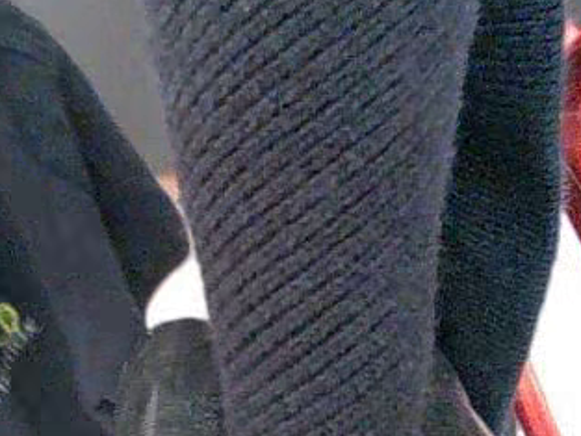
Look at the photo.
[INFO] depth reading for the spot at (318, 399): 56 millimeters
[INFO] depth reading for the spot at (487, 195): 93 millimeters
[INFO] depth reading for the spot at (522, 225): 94 millimeters
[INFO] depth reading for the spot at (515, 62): 87 millimeters
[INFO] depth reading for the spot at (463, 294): 97 millimeters
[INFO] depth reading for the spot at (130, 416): 67 millimeters
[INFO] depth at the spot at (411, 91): 59 millimeters
